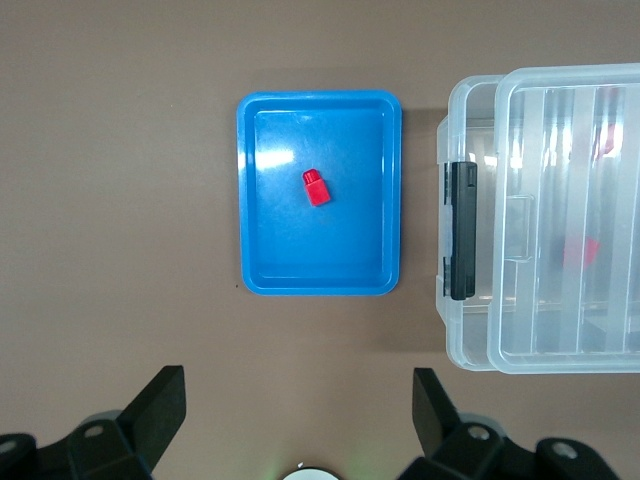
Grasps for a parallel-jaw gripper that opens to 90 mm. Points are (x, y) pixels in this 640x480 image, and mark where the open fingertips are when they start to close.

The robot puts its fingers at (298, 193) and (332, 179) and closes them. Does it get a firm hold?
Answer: Yes

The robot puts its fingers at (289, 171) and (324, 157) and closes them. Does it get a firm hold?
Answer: No

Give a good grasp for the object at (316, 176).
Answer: [[301, 192], [329, 180]]

